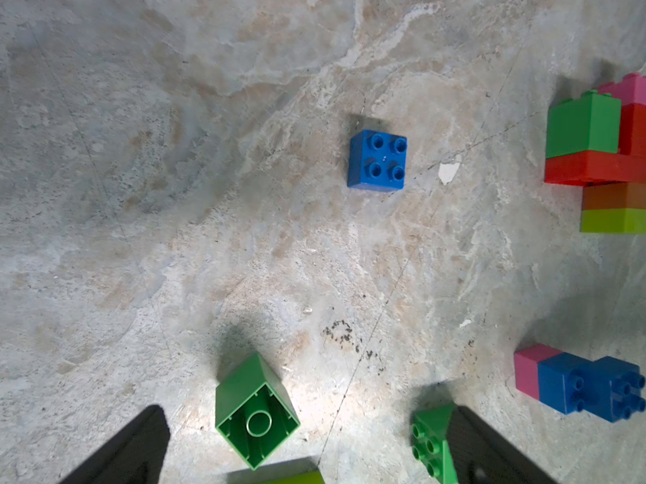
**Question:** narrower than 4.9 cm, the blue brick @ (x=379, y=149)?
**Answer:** Yes

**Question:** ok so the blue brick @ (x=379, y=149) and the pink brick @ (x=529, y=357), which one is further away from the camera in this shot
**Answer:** pink brick

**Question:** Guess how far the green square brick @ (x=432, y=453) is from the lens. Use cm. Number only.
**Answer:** 20.5

